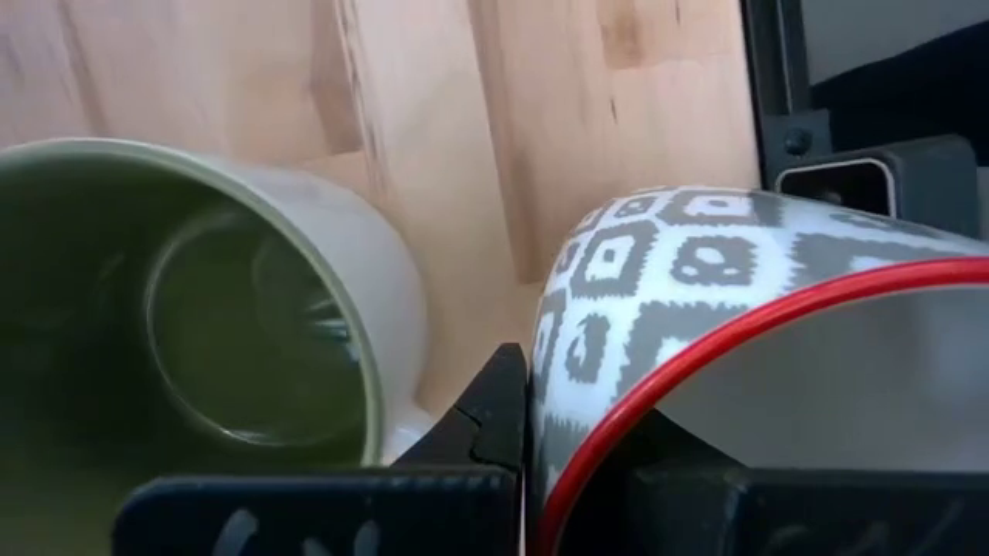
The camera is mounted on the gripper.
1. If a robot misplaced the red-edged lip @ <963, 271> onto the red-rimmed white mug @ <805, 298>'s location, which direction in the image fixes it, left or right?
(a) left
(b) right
(b)
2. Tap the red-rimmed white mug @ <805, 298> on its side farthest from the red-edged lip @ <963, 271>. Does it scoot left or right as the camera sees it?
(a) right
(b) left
(a)
